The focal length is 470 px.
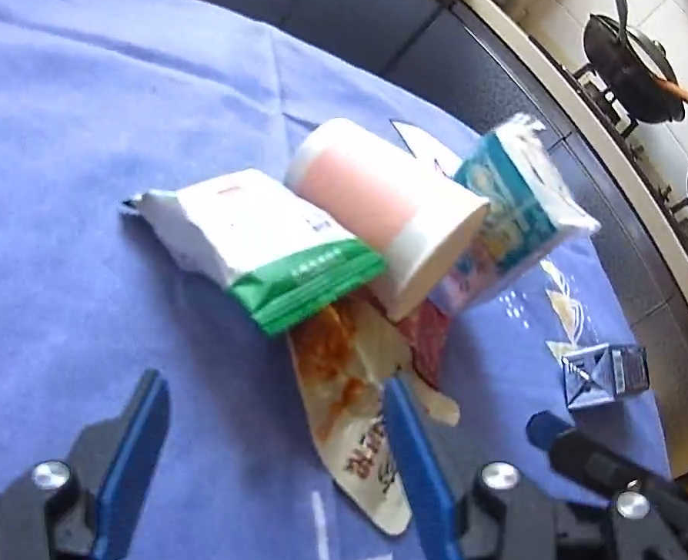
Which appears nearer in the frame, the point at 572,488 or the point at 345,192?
the point at 345,192

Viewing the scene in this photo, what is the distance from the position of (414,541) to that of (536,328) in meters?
0.228

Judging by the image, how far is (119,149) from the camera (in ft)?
0.636

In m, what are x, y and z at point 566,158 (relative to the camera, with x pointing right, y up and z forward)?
(0.449, 0.235, 0.847)

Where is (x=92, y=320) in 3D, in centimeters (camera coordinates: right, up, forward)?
(-8.8, -1.5, 14.9)

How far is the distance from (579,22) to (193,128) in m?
1.432

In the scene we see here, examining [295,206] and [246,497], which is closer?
[246,497]

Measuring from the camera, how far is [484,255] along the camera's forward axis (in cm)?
23.8

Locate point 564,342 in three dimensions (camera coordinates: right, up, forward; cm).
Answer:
(19.8, -5.5, 38.8)

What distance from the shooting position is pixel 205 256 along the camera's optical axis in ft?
0.528

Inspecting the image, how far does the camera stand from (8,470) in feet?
0.350

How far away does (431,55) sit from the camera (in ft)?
3.146

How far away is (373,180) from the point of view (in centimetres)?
20.4

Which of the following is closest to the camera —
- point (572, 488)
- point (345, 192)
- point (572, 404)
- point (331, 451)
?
point (331, 451)

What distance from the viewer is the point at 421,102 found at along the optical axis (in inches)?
17.75

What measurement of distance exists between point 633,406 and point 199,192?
0.492 m

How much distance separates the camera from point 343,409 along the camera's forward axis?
192mm

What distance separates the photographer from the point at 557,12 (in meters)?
1.200

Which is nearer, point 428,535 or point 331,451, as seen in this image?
point 428,535

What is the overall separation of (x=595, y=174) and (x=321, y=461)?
0.857m

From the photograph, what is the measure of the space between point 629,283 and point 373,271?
845mm

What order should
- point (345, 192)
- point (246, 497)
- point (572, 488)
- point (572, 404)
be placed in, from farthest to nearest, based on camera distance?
point (572, 404), point (572, 488), point (345, 192), point (246, 497)

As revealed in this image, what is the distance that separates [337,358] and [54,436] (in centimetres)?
11.2
